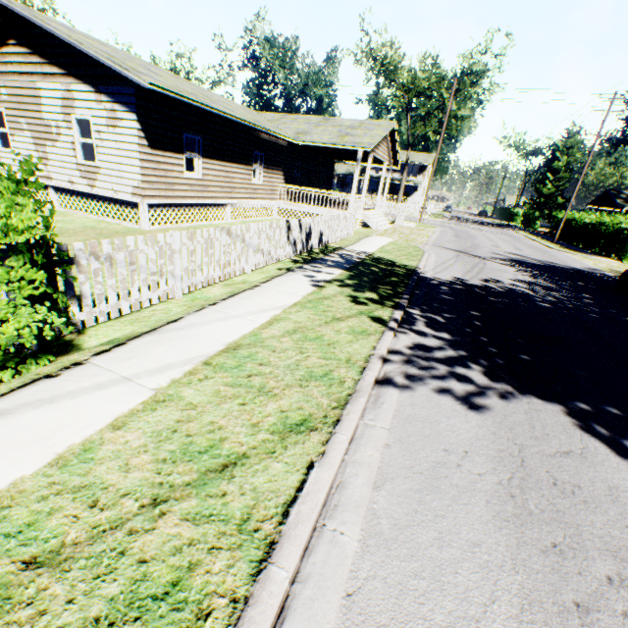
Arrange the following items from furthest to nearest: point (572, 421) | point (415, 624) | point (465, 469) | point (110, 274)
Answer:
1. point (110, 274)
2. point (572, 421)
3. point (465, 469)
4. point (415, 624)

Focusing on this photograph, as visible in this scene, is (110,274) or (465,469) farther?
(110,274)

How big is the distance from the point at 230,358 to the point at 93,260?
2405mm

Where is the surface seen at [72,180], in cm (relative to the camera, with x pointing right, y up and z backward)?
(-951, 527, -1234)

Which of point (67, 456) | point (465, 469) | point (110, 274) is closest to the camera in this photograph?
point (67, 456)

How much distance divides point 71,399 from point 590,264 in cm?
2538

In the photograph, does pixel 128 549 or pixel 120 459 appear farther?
pixel 120 459

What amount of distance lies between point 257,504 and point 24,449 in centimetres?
202

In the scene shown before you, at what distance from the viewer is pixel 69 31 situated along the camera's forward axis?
34.5 feet

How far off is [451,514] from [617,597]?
1134mm

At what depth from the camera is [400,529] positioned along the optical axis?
2.52 meters

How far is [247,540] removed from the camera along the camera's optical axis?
2188mm

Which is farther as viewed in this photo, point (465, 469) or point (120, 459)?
point (465, 469)

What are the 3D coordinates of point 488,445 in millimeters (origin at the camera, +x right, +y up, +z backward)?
(1951, -1478, -3518)

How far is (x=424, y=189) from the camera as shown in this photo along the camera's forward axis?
6253 cm

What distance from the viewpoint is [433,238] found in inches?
824

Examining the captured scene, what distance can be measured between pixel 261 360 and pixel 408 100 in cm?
5222

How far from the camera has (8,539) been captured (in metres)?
2.01

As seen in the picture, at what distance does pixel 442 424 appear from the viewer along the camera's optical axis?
3762 mm

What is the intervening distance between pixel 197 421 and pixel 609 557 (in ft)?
12.1

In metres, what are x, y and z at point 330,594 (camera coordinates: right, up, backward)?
(0.11, -1.84, -2.06)

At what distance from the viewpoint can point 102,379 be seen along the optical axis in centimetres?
356

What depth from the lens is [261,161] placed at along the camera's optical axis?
1758 centimetres
